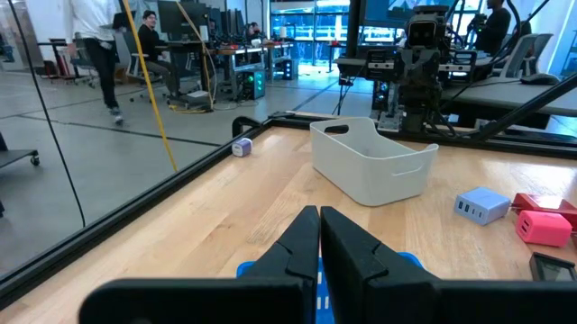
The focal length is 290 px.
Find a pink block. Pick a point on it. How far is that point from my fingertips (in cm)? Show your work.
Where the fingertips would meet: pixel (318, 215), depth ≈ 11.0 cm
Pink block: pixel (544, 228), depth ≈ 34.5 cm
Ahead = object depth − fingertip depth = 34.5 − 11.0 = 23.5 cm
Right of the fingertips ≈ 29.2 cm
Down from the fingertips ≈ 5.7 cm
Straight-line distance = √(ahead² + right² + down²) = √(23.5² + 29.2² + 5.7²) = 37.9 cm
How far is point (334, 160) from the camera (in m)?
0.489
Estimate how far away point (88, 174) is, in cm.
229.5
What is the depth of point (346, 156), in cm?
44.8
